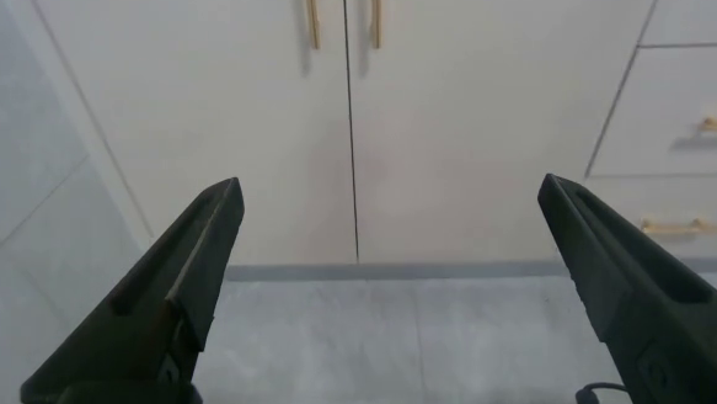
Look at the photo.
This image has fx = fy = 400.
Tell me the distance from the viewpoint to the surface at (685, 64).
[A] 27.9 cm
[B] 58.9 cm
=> [B]
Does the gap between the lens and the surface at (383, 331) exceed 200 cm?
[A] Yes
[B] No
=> [B]
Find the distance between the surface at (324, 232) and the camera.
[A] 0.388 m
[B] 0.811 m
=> [B]
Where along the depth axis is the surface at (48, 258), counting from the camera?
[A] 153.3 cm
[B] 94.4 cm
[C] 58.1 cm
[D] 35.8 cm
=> [C]
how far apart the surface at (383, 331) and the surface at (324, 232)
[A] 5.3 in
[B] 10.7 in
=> [B]
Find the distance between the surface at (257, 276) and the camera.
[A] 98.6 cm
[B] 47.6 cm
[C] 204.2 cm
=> [A]
